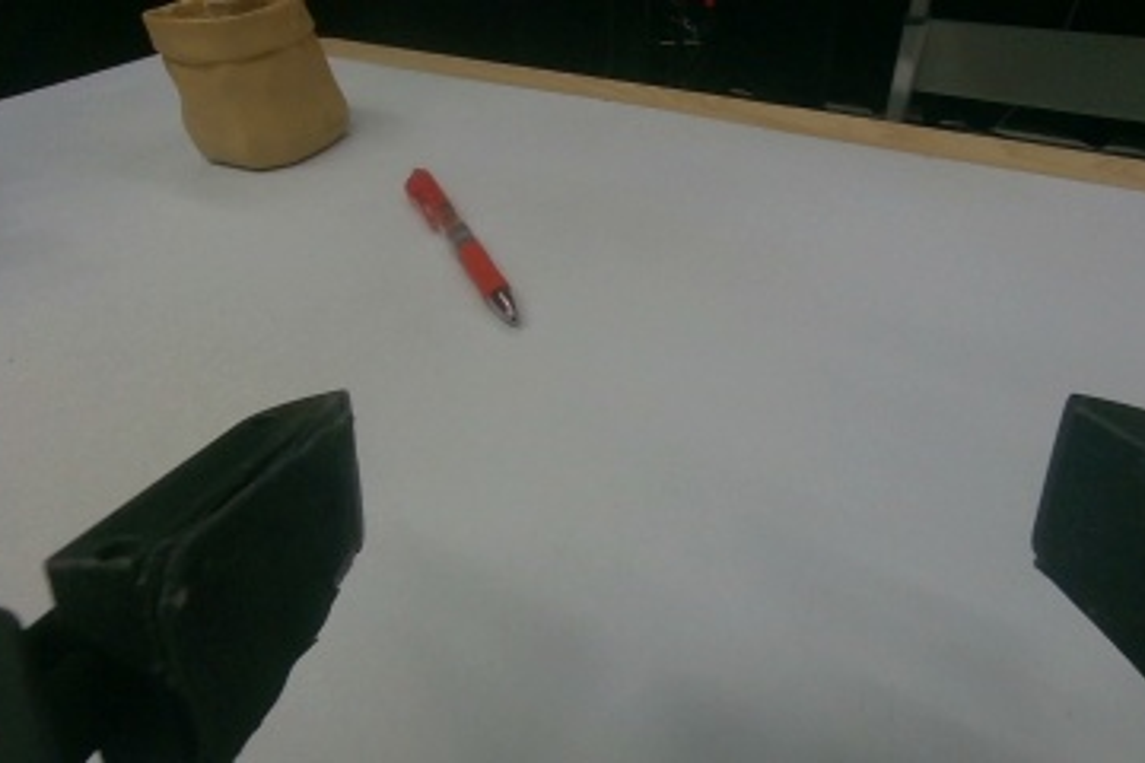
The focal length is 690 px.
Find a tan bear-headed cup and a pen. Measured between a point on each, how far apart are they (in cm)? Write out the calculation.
Tan bear-headed cup: at (240, 49), depth ≈ 34.0 cm
Pen: at (430, 201), depth ≈ 32.7 cm
Offset in the image plane ≈ 12.7 cm
Depth offset = 34.0 - 32.7 = 1.3 cm
Total distance = √(offset in the image plane² + depth offset²) = √(12.7² + 1.3²) = 12.8 cm
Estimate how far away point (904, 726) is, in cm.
14.8
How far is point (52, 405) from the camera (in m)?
0.234
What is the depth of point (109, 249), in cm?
31.7
